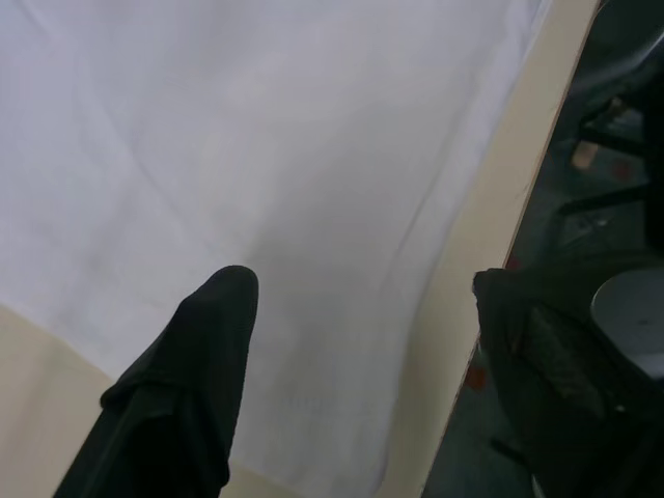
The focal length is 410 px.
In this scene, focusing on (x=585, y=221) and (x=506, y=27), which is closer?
(x=506, y=27)

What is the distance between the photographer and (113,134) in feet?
0.522

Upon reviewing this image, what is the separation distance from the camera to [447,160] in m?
0.168

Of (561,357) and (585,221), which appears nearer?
(561,357)

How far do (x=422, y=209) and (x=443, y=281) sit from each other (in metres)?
0.030

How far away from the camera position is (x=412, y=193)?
0.162m

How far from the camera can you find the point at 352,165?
0.538ft

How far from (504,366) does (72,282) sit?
13.8 cm

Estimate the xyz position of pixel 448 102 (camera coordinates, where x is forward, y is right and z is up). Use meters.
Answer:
(0.176, 0.051, 0.064)

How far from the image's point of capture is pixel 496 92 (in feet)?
0.589

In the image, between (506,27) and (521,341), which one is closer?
(521,341)

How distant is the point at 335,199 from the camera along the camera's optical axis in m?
0.159

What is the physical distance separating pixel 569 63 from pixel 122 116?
20.0cm

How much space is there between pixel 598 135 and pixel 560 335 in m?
1.032

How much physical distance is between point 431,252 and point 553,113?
0.092 m

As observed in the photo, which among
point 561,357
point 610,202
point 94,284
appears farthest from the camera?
point 610,202

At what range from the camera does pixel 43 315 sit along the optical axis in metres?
0.137

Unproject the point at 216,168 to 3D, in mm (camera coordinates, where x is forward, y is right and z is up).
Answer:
(158, -44, 32)

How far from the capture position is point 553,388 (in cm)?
6.6

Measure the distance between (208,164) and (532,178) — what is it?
0.440 feet

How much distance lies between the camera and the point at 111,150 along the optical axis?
6.16 inches

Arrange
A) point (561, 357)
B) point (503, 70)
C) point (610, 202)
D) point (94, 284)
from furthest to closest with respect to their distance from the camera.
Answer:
point (610, 202)
point (503, 70)
point (94, 284)
point (561, 357)

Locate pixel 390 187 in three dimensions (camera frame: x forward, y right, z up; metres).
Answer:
(0.162, 0.023, 0.025)
